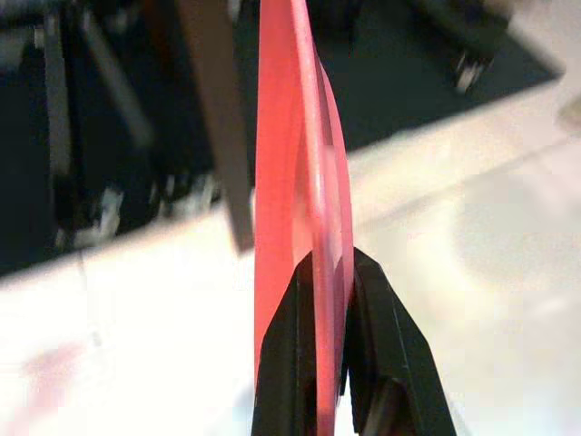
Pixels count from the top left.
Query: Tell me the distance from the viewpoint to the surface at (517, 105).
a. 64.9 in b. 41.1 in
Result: b. 41.1 in
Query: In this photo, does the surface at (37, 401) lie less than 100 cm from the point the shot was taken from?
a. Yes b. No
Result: a. Yes
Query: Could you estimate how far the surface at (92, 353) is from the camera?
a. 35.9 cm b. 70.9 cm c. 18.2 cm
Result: b. 70.9 cm
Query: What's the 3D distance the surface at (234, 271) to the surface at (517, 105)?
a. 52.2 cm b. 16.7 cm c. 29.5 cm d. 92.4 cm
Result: d. 92.4 cm
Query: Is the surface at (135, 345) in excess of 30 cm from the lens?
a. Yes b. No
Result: a. Yes
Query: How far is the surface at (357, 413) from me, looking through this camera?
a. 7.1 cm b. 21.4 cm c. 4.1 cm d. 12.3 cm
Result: a. 7.1 cm
